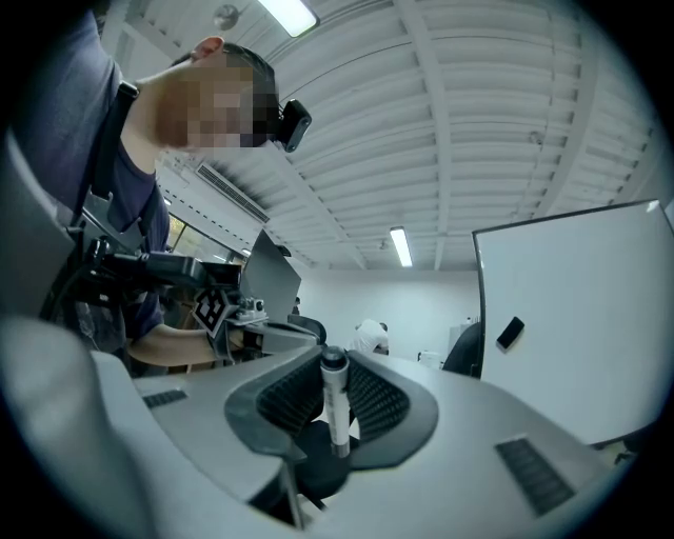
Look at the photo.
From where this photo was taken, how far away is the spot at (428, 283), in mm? 3335 millimetres
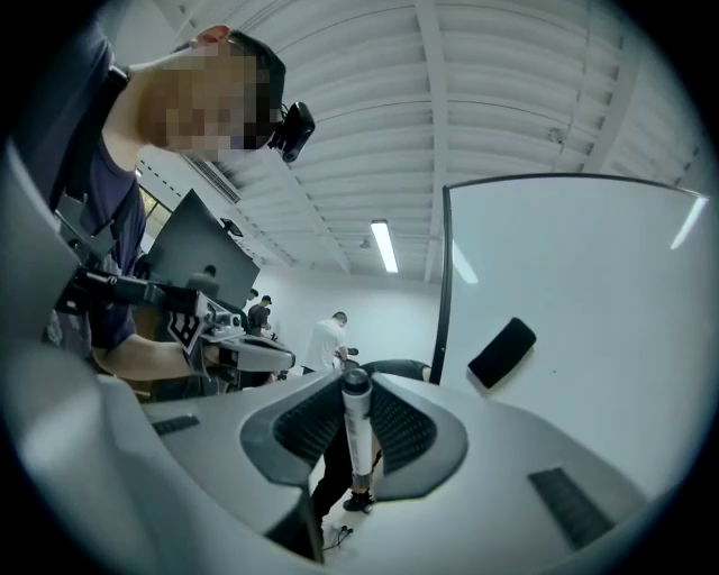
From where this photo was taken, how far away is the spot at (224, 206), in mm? 2220 millimetres
